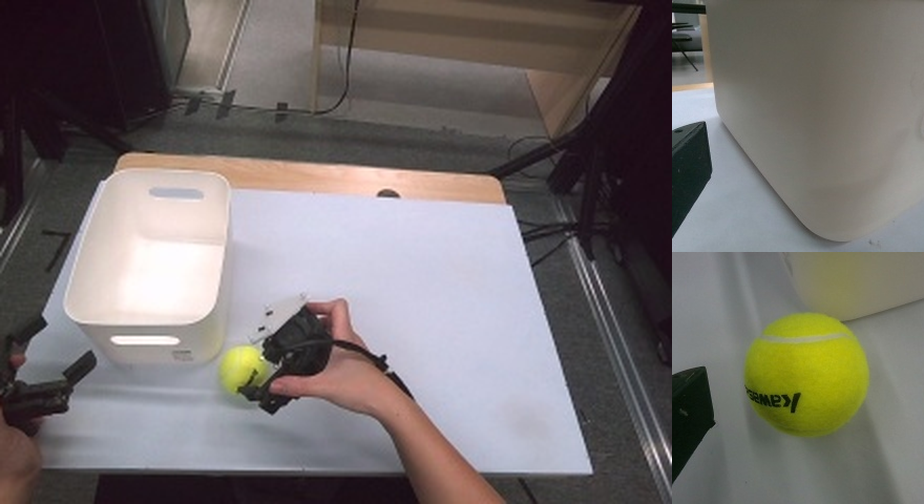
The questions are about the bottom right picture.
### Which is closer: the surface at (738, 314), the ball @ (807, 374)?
ball @ (807, 374)

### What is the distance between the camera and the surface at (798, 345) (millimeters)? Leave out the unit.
101

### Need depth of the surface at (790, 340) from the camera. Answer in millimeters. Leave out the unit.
103

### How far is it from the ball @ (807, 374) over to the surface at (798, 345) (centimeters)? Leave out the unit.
1.4

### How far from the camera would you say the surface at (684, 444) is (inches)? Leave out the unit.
2.9

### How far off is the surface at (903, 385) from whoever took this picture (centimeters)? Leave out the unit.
15.8

